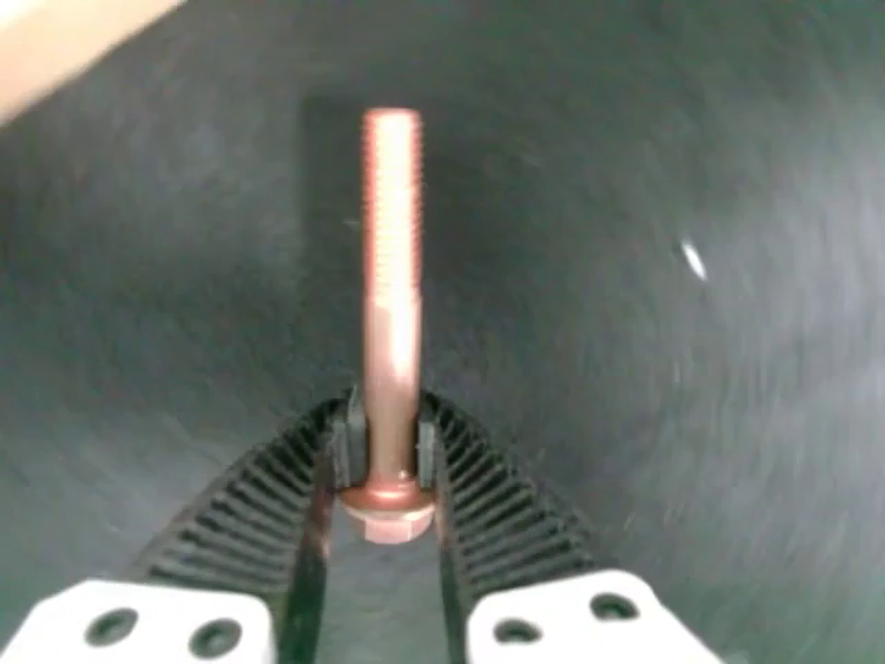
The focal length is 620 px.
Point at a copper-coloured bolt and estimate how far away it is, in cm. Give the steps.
Location: (392, 508)
Endpoints: (387, 109), (387, 542)
Size in the image = 542 − 109 = 433 px
True size ≈ 7.9 cm
Depth = focal length × true size / size in the image = 620 × 7.9 / 433 = 11.3 cm
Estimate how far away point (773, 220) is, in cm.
11.7
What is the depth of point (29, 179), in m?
0.117
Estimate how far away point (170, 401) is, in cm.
13.7
